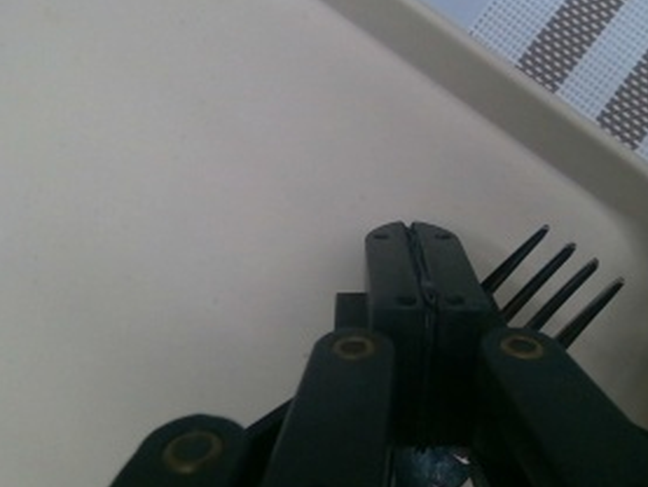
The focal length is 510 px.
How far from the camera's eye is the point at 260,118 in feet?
0.397

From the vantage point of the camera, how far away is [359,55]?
0.119 metres

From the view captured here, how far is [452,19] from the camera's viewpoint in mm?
122

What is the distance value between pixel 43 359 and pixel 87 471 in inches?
1.07

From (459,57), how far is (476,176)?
2.7 cm

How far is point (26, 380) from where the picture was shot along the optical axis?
12.2 centimetres

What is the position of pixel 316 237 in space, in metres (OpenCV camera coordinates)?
(-0.001, -0.001, 0.118)

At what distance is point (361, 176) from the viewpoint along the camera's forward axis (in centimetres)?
11.7

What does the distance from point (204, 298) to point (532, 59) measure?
0.317ft

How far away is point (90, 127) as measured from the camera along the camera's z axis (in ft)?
0.411

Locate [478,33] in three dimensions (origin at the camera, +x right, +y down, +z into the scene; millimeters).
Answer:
(38, -51, 121)

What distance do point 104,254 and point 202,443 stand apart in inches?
3.12

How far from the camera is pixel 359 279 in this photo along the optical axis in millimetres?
116

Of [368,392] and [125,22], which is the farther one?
[125,22]

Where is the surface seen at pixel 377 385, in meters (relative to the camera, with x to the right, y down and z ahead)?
(0.007, 0.017, 0.061)

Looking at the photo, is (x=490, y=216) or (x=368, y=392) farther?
(x=490, y=216)

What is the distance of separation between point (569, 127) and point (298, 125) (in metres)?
0.060

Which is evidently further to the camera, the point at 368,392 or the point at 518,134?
the point at 518,134

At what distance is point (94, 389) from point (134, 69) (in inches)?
2.98

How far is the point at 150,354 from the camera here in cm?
11.9

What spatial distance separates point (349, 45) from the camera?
0.120 meters
